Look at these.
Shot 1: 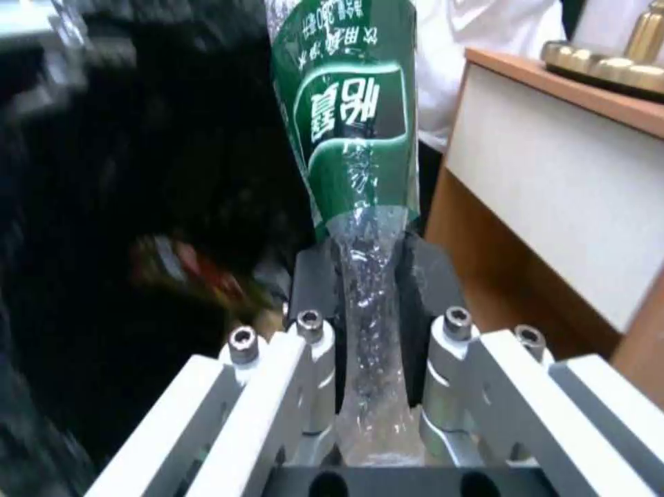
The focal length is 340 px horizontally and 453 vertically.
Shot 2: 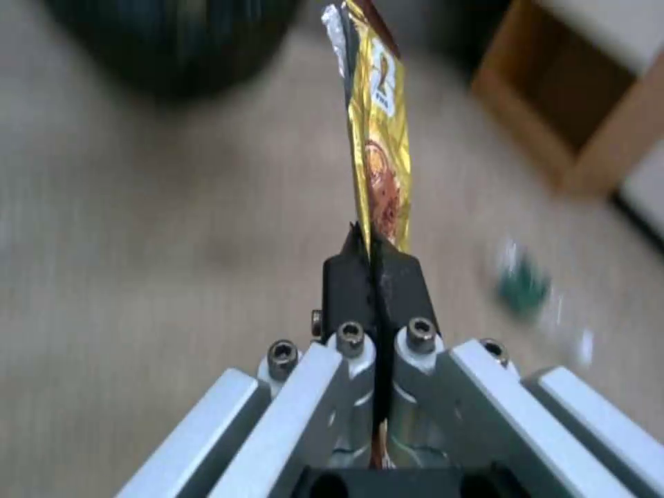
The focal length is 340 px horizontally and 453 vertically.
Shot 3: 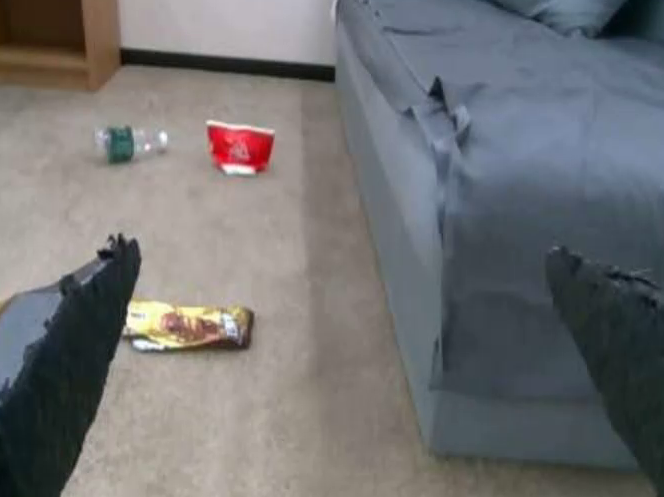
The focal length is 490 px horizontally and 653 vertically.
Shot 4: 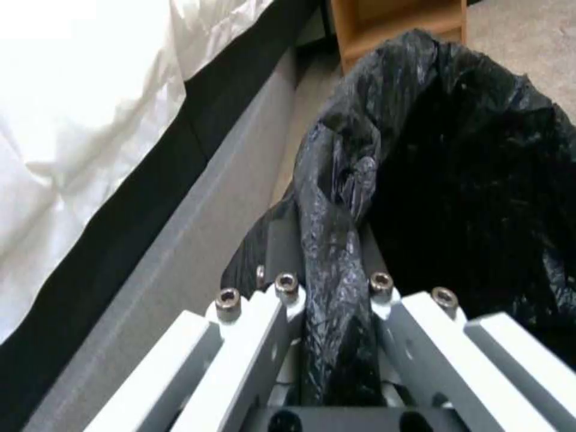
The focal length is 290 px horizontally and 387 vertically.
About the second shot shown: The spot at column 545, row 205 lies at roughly 732mm from the camera.
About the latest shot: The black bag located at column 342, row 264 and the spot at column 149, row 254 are 411mm apart.
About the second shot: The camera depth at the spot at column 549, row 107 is 1043mm.
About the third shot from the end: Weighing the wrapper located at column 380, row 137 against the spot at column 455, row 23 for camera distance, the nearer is the wrapper located at column 380, row 137.
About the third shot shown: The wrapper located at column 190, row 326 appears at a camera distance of 712mm.
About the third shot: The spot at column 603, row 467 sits 617mm from the camera.
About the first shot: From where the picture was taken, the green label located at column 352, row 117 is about 112mm away.
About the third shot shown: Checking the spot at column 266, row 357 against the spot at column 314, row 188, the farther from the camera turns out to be the spot at column 314, row 188.
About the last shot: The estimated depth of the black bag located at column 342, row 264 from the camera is 98mm.
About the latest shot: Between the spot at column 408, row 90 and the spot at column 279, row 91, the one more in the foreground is the spot at column 408, row 90.
